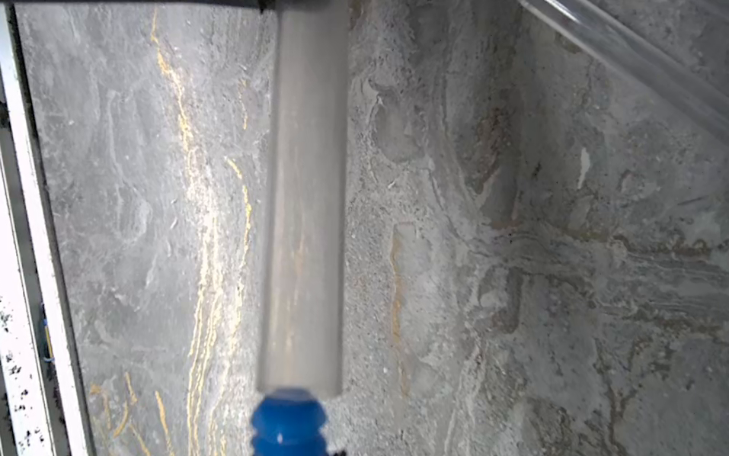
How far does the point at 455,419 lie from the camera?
222mm

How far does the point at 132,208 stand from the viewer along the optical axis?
229 mm

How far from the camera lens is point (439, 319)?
0.221m

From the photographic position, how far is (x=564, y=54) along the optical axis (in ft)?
0.712

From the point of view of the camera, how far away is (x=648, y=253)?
21.6cm

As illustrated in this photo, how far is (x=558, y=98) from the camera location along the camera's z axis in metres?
0.217

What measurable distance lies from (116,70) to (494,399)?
217mm

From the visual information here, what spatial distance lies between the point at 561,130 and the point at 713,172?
0.189 ft

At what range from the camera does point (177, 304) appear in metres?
0.228

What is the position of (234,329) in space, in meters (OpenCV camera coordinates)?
(-0.060, 0.042, 0.227)

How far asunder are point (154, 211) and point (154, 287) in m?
0.033

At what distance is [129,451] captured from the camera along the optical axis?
0.761 ft

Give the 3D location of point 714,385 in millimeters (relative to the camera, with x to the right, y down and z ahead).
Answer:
(132, 56, 216)

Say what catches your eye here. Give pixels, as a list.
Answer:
- tube (305,194)

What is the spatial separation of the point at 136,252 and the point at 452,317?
0.476 feet
